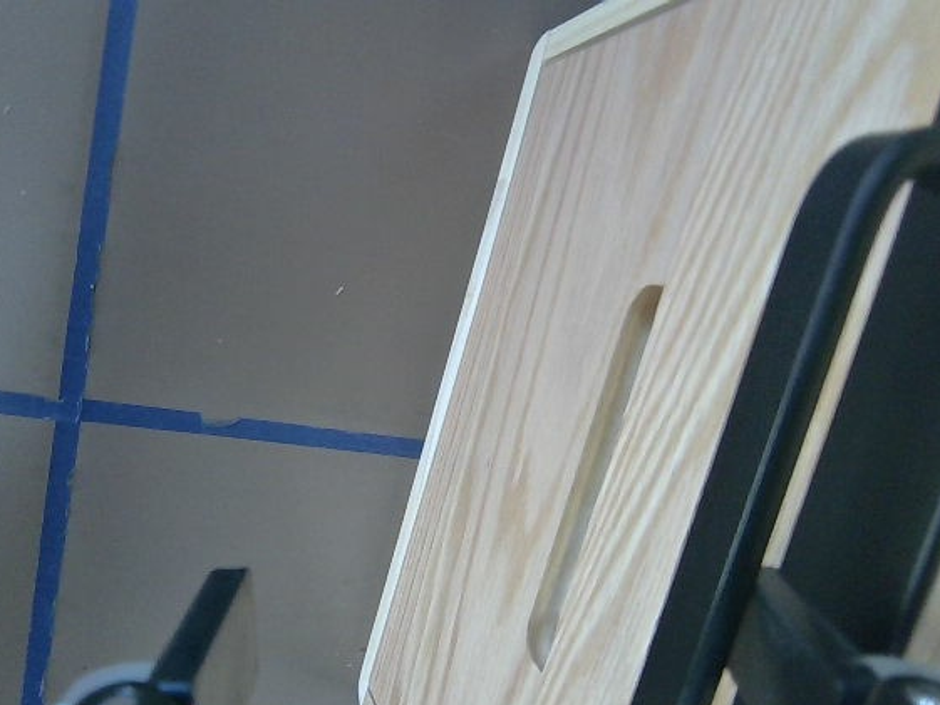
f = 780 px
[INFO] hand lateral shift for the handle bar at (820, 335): right by 0.048 meters
